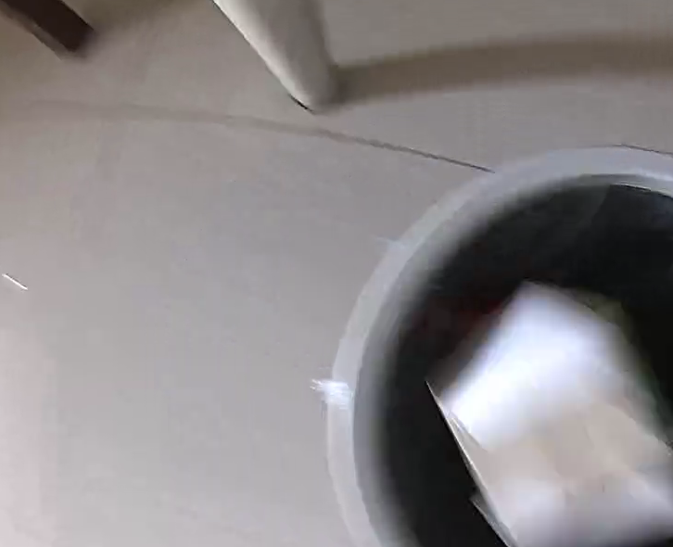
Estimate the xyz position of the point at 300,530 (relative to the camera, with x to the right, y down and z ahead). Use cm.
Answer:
(-4.0, 24.0, 50.1)

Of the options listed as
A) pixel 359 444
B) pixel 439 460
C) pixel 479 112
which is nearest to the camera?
pixel 359 444

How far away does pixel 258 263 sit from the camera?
511mm

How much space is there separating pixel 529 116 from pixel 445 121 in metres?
0.076

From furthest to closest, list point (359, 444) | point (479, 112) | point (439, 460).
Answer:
point (479, 112), point (439, 460), point (359, 444)

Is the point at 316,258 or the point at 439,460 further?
the point at 316,258

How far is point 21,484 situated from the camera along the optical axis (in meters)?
0.541

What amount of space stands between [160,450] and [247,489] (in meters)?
0.096

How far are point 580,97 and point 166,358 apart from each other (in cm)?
45.3

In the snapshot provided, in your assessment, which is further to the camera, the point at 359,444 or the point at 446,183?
the point at 446,183

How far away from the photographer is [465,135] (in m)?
0.493

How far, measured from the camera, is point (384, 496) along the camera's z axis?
0.233 metres

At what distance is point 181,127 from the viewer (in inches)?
20.67

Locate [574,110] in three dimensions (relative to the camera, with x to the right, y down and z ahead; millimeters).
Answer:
(208, -161, 482)

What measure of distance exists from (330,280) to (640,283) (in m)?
0.269

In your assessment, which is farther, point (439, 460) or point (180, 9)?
point (180, 9)

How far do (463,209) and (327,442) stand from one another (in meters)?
0.329

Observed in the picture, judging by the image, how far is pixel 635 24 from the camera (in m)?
0.477

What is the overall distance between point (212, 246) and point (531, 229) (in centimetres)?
32.9

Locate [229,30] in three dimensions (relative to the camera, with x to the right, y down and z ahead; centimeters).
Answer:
(-11.3, -24.5, 52.3)

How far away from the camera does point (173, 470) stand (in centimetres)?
51.7

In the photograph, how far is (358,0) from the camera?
509 millimetres

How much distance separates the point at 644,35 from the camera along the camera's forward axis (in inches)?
18.70
